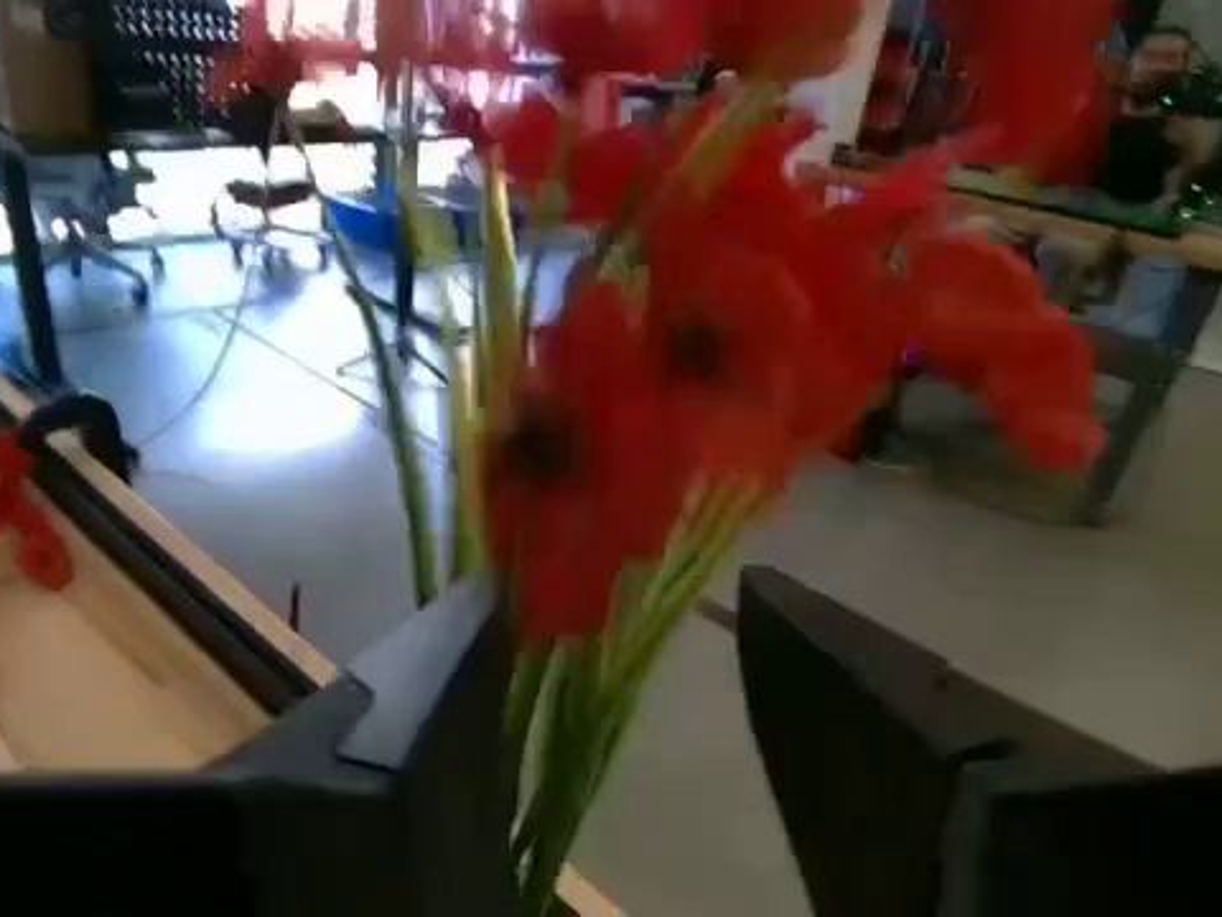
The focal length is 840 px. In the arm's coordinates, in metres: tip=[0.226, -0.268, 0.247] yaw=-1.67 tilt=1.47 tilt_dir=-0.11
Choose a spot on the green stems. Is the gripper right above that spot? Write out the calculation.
Green stems: at (579, 676)
Spot straight below the gripper: (637, 602)
Gap right in the picture ≈ -0.006 m
Gap up in the picture ≈ -0.003 m
Picture right, in the arm's axes = (cos(yaw), sin(yaw)) = (cos(-1.67), sin(-1.67)) = (-0.099, -0.995)
Picture up, in the arm's axes = (-sin(yaw), cos(yaw)) = (0.995, -0.099)
Move = gap right × picture right + gap up × picture up = -0.006 × (-0.099, -0.995) + (-0.003) × (0.995, -0.099) = (-0.002, 0.006) m
Goal = tip + move = (0.226, -0.268) + (-0.002, 0.006) = (0.224, -0.262) m
Length of the move = √((-0.002)² + 0.006²) = 0.006 m
Lined up (within 0.02 m)? 0.006 < 0.02, so yes
